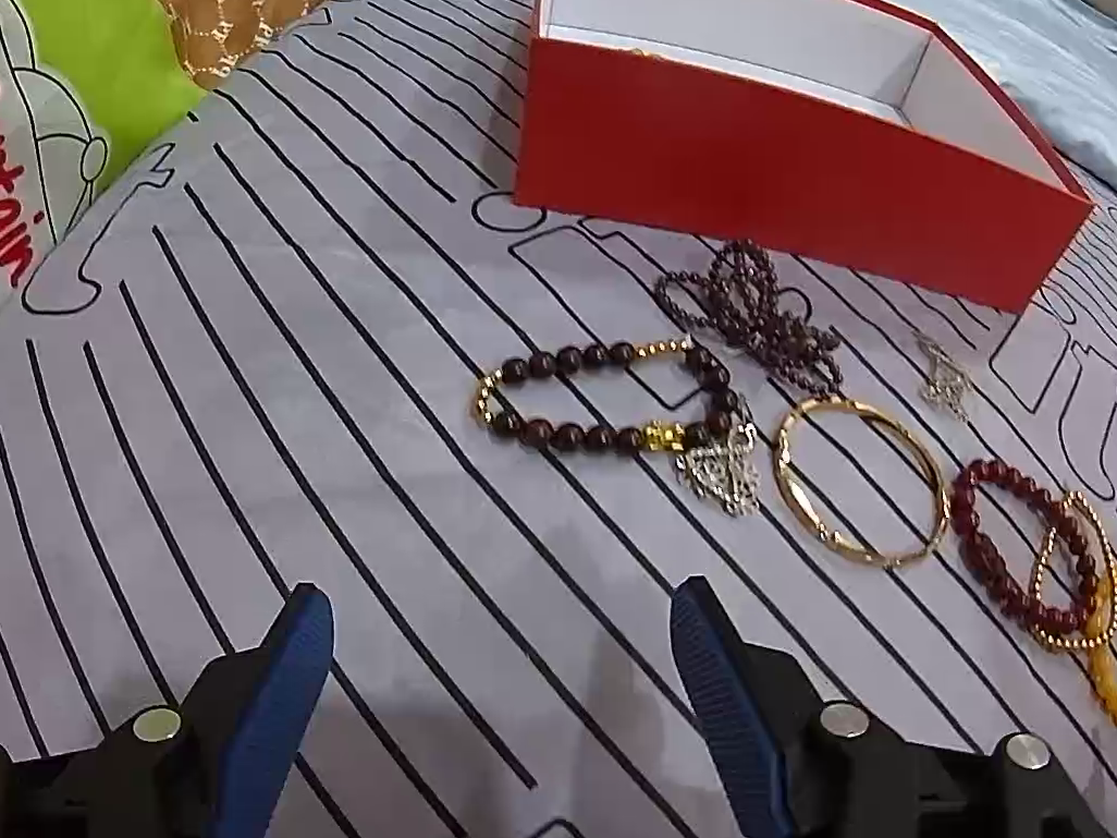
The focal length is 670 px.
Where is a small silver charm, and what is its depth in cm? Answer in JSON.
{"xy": [716, 470], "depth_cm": 17.4}
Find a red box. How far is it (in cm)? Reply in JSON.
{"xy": [704, 92], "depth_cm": 18.0}
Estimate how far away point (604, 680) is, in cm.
14.1
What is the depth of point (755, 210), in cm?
21.5
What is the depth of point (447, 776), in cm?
12.7
